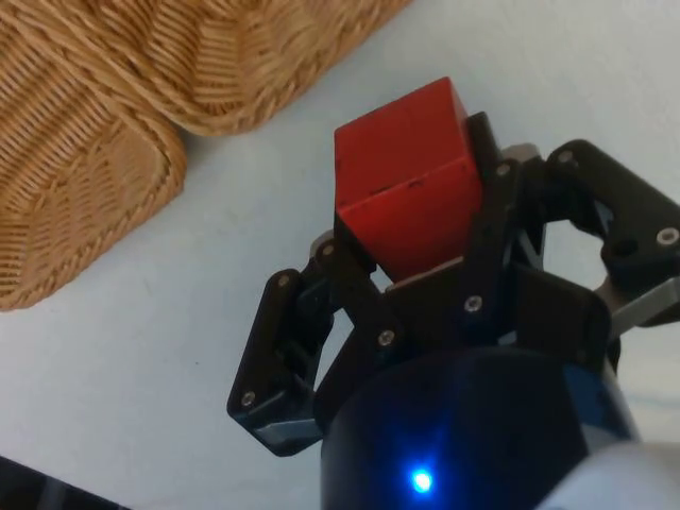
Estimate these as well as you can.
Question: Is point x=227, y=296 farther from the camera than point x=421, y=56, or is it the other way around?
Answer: Point x=227, y=296

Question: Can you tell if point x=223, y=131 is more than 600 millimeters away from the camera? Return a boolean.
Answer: False

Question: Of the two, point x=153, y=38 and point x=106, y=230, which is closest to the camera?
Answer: Point x=153, y=38

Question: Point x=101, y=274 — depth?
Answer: 477 millimeters

